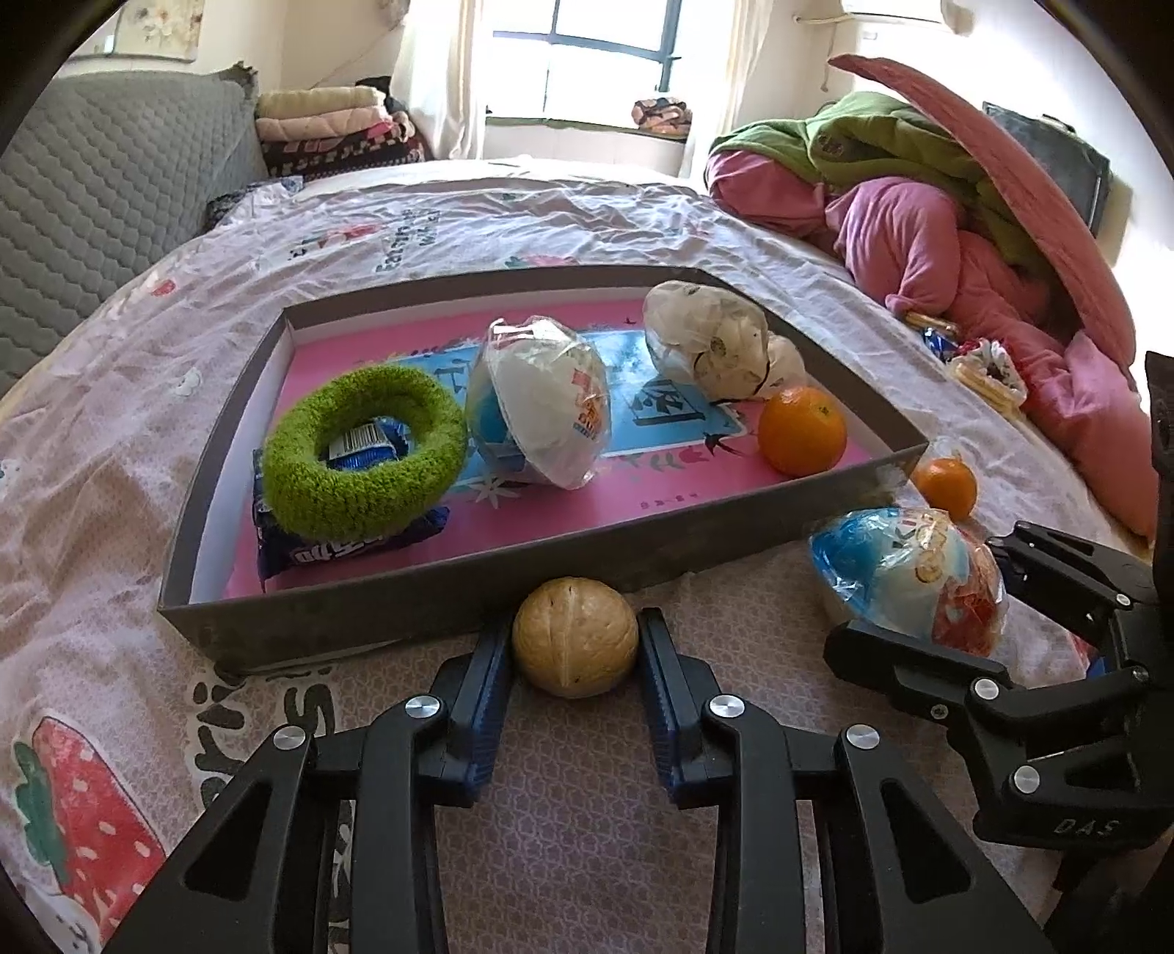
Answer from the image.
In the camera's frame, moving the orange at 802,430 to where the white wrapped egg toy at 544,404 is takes 100 mm to the left, 1 mm up and 29 mm back.
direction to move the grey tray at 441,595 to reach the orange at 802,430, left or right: right
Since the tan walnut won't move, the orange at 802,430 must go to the left in the image to meet it.
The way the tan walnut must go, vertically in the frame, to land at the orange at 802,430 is up.
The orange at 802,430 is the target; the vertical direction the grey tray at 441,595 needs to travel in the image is up.
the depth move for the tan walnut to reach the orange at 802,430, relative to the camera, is farther
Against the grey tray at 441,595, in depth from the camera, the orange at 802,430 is farther.
